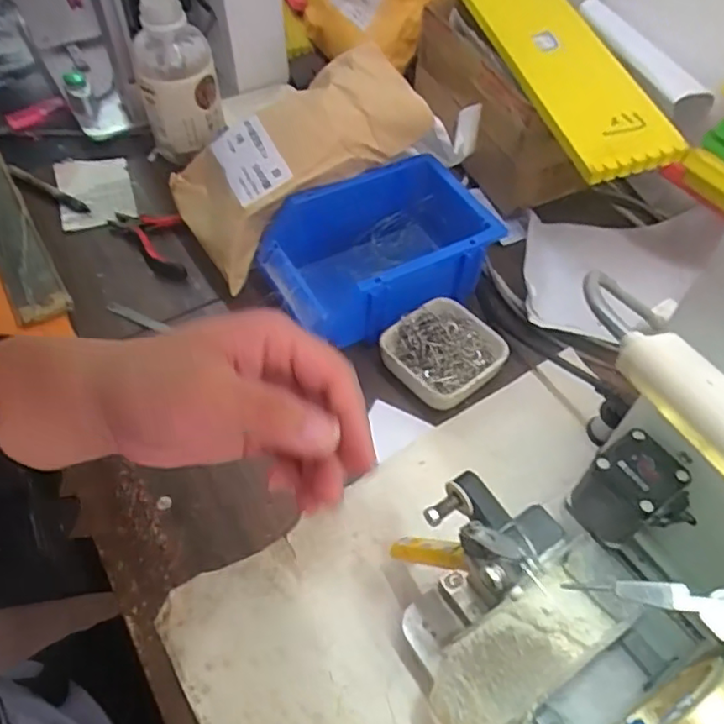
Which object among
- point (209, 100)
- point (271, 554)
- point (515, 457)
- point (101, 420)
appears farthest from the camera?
point (209, 100)

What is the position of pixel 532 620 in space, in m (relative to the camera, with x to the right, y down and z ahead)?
(0.103, 0.156, 0.379)

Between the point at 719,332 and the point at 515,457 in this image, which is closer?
the point at 719,332

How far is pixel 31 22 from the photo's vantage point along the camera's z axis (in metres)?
0.714

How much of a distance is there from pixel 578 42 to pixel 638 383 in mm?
454

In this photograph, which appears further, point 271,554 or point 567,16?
point 567,16

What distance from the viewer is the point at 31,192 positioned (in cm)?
63.0

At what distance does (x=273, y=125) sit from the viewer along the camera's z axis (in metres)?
0.534

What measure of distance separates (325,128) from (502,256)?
0.701ft

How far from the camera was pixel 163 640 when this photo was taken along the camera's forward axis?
1.294 feet

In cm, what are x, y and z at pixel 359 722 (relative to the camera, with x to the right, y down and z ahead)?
(-0.1, 21.2, 36.9)

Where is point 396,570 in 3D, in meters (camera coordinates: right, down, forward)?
(0.023, 0.139, 0.418)

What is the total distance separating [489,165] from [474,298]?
0.476ft

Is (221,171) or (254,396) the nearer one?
(254,396)

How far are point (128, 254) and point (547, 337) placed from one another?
1.287 feet

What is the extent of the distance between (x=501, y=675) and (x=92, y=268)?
1.568 feet

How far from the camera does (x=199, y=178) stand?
58.0cm

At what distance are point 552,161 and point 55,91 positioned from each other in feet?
1.855

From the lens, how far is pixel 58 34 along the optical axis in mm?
688

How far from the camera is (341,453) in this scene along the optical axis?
274 millimetres

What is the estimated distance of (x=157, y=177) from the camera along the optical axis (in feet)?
2.164

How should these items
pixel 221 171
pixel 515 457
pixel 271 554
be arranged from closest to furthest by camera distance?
1. pixel 271 554
2. pixel 515 457
3. pixel 221 171

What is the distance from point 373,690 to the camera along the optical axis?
14.96 inches
